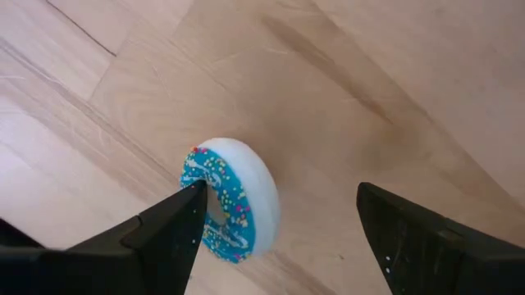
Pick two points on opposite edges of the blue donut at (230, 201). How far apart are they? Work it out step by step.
Real size ≈ 5.1 cm
Opposite edges: (209, 139), (255, 255)
Apparent size = √((255 − 209)² + (255 − 139)²) = 125 px
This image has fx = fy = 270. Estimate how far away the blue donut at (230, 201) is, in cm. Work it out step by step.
Distance from the camera = focal length × real size / apparent size = 270 × 5.1 / 125 = 11.0 cm
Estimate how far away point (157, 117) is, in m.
0.119
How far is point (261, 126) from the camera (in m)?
0.116
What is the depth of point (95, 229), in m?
0.144
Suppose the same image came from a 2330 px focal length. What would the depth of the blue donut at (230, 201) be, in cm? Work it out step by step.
Distance from the camera = focal length × real size / apparent size = 2330 × 5.1 / 125 = 95.1 cm
